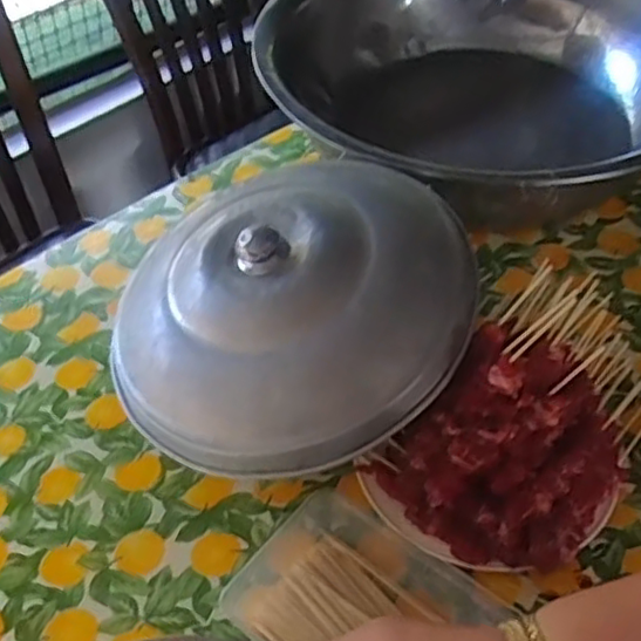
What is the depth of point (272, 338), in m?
0.650
